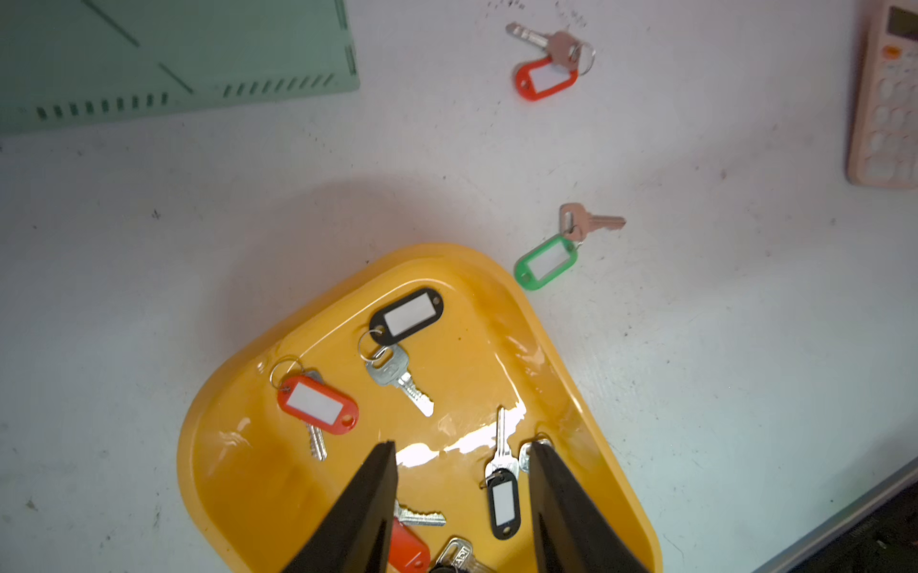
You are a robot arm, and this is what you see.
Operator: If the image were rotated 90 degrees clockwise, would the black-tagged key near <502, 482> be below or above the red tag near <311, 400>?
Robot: below
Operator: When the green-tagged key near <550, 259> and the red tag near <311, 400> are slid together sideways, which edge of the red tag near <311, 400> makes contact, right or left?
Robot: right
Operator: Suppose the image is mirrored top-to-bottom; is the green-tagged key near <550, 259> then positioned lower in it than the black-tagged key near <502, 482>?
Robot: yes
